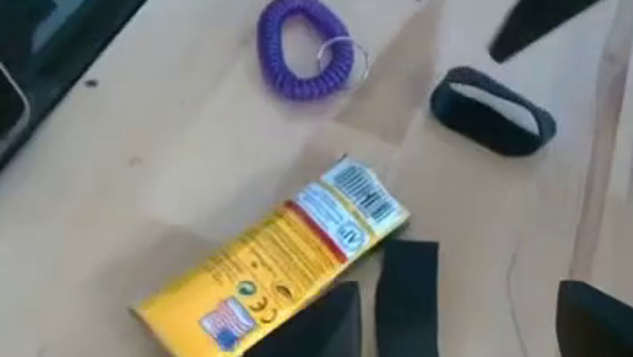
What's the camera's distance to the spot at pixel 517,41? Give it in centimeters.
Approximately 18 centimeters.
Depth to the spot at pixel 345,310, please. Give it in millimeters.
Approximately 90 millimeters.
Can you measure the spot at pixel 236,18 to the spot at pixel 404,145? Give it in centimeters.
Approximately 10 centimeters.
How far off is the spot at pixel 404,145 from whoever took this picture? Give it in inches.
Approximately 10 inches.
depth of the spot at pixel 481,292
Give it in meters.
Approximately 0.22 meters.
